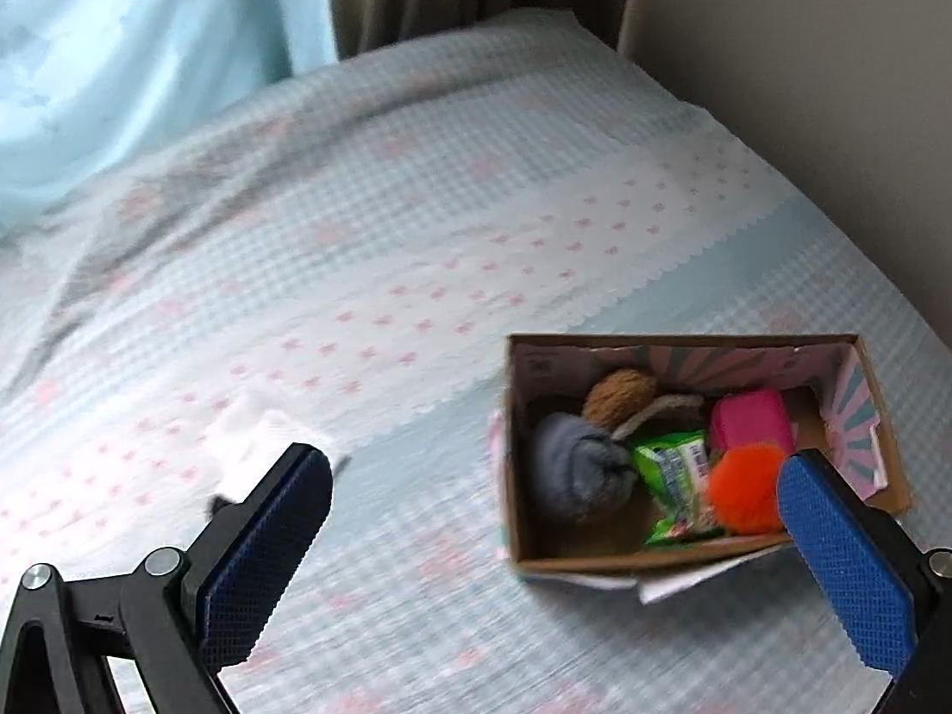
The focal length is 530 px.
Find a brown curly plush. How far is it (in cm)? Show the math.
Position in the image: (621, 391)
Opposite edges: (584, 418), (650, 375)
Apparent size = √((650 − 584)² + (418 − 375)²) = 79 px
Physical size ≈ 6.2 cm
Depth = focal length × physical size ÷ apparent size = 530 × 6.2 ÷ 79 = 41.6 cm
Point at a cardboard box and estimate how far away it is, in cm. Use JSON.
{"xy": [826, 384], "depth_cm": 46.7}
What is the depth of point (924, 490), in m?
0.447
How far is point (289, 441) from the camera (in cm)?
42.1
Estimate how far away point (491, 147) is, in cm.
64.8
